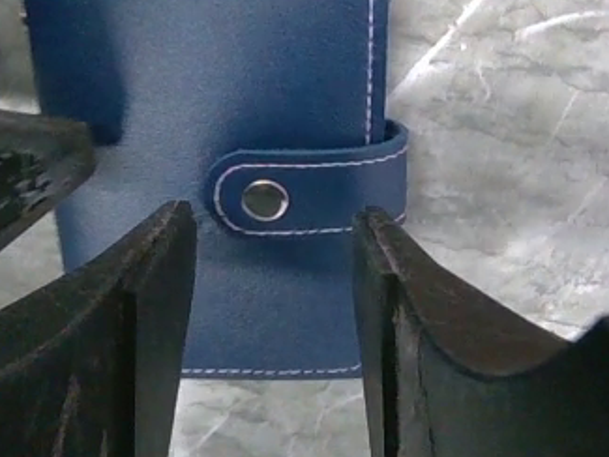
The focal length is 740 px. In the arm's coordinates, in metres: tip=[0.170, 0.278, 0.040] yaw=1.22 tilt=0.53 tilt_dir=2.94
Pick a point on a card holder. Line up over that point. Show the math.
Card holder: at (218, 60)
Going straight down, the gripper lands at: (288, 199)
Error right in the image ≈ -0.015 m
Error up in the image ≈ 0.030 m
Image right, in the arm's axes = (cos(yaw), sin(yaw)) = (cos(1.22), sin(1.22)) = (0.344, 0.939)
Image up, in the arm's axes = (-sin(yaw), cos(yaw)) = (-0.939, 0.344)
Move = error right × image right + error up × image up = -0.015 × (0.344, 0.939) + 0.030 × (-0.939, 0.344) = (-0.033, -0.004) m
Target = tip + move = (0.170, 0.278) + (-0.033, -0.004) = (0.137, 0.274) m
Length of the move = √((-0.033)² + (-0.004)²) = 0.033 m
Lined up already (within 0.02 m)? 0.033 ≥ 0.02, so no
